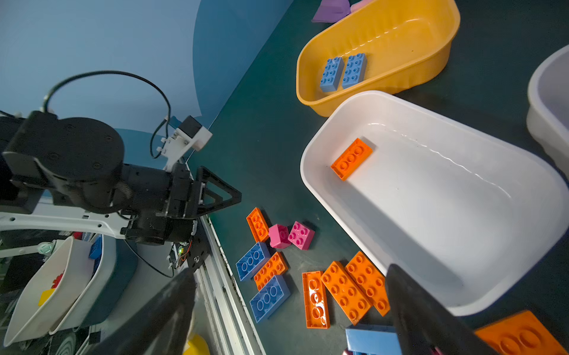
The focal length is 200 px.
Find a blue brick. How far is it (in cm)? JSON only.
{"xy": [273, 293], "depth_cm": 31.5}
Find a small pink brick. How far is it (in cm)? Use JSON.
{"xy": [301, 234], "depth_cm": 32.0}
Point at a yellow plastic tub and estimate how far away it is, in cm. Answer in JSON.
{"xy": [404, 32], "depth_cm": 36.2}
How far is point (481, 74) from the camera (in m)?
0.271
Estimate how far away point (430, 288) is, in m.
0.219
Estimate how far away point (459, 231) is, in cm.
23.0
